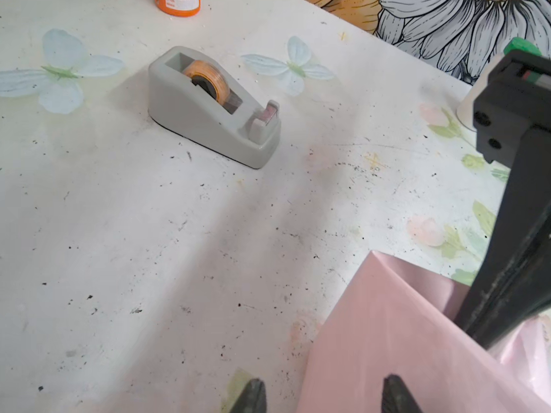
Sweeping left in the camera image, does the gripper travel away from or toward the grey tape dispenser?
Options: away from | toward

toward

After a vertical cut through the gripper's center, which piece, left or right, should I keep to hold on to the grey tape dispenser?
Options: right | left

left

